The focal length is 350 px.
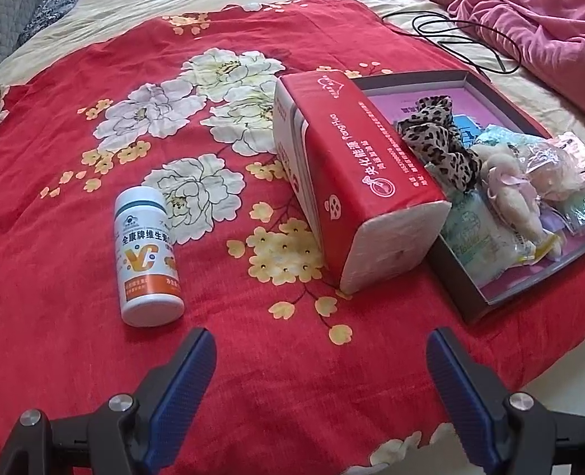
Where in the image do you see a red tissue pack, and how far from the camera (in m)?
(355,180), 0.213 m

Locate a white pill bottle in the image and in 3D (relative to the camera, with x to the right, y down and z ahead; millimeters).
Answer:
[145,255], at (-108, 13, 237)

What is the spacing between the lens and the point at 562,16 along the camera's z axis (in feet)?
1.430

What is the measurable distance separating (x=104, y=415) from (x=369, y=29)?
0.697 metres

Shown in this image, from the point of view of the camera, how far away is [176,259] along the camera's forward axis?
28.0 centimetres

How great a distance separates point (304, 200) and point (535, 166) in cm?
20.2

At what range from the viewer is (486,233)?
8.95 inches

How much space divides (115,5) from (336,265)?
1177 mm

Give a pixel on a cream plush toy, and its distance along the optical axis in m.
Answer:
(518,200), 0.201 m

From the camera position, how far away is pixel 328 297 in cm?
25.6

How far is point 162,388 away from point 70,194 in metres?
0.335

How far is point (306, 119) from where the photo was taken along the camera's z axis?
0.252m

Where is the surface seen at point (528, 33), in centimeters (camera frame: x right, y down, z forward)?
(44.7, -40.4, 46.3)

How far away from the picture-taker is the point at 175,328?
244 mm

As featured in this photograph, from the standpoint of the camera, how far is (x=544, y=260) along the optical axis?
25.2 centimetres

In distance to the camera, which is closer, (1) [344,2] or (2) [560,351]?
(2) [560,351]

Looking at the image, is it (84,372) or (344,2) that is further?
(344,2)

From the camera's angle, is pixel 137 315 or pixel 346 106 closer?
pixel 137 315

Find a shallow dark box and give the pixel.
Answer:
(478, 303)

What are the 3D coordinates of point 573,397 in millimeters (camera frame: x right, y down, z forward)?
(598, 351, 496)

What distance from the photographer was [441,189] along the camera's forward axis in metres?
0.238

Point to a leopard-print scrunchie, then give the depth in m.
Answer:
[439,144], 0.226 m

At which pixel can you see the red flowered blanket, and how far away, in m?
(47,186), 0.340 m
